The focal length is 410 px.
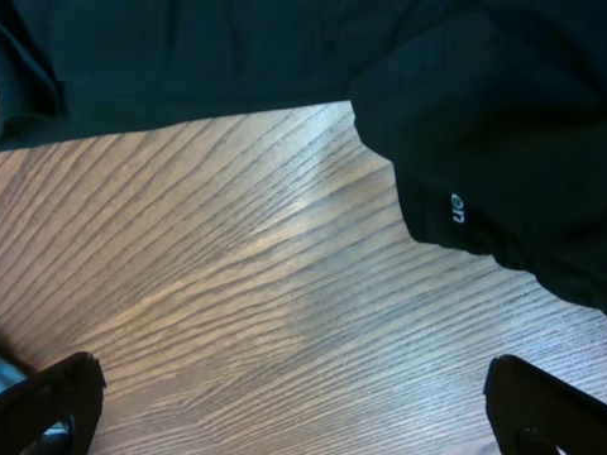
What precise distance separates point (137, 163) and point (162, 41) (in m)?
0.073

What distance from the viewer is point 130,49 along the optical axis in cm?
19.4

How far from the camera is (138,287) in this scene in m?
0.260

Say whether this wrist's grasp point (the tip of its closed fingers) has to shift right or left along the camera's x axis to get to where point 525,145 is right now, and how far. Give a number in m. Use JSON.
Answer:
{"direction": "right", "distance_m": 0.077}

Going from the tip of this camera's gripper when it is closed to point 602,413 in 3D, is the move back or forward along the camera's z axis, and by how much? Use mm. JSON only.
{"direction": "back", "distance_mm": 29}

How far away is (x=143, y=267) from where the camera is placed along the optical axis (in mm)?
254

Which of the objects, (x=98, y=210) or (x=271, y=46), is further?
(x=98, y=210)

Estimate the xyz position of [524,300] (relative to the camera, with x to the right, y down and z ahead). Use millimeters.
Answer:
(105, 35, 197)

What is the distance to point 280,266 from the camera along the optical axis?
0.745 ft

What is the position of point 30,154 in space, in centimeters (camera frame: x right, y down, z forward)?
(-17.1, -4.6, 25.1)

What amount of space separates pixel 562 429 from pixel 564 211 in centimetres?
10.0

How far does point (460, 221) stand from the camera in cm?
17.9

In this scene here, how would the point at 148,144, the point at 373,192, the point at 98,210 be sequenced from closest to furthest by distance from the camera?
1. the point at 373,192
2. the point at 148,144
3. the point at 98,210

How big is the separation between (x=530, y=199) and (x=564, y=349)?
9.7cm

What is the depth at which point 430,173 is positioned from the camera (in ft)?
0.505

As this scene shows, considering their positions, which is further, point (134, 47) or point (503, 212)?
point (134, 47)

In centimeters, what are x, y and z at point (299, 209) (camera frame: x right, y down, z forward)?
(-0.2, -1.0, 21.4)

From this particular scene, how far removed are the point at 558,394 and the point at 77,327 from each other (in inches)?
11.83

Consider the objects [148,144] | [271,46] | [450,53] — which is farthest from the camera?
[148,144]

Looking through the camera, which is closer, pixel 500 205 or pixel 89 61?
pixel 500 205

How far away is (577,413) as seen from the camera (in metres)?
0.067

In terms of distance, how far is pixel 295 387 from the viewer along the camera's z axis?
0.250 metres

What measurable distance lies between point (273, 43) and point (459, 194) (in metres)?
0.102

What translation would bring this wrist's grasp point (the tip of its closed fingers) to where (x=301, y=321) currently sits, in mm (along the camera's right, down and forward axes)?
(1, 19, 140)

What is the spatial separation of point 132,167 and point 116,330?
11.7cm

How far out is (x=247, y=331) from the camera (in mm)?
247

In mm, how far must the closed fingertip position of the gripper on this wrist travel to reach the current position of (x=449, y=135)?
99
